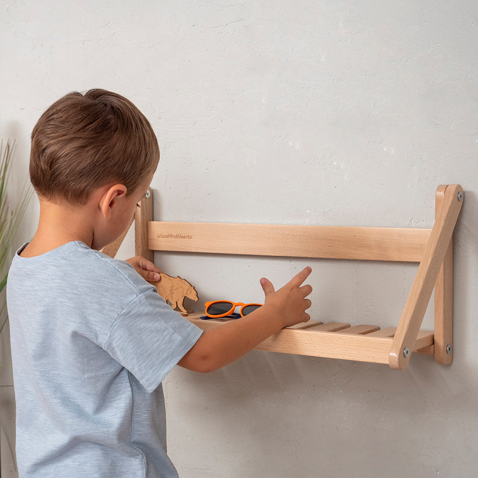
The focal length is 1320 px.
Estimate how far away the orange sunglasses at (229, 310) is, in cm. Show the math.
Opposite edges: (204, 305), (262, 305)
Real size ≈ 9.2 cm
Size in the image = 262 - 204 = 58 px
Depth = focal length · real size / size in the image = 1320 · 9.2 / 58 = 209.4 cm
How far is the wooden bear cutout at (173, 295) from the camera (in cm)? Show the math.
Opposite edges: (153, 282), (187, 311)
Real size ≈ 7.3 cm
Size in the image = √((187 - 153)² + (311 - 282)²) = 45 px
Depth = focal length · real size / size in the image = 1320 · 7.3 / 45 = 214.1 cm
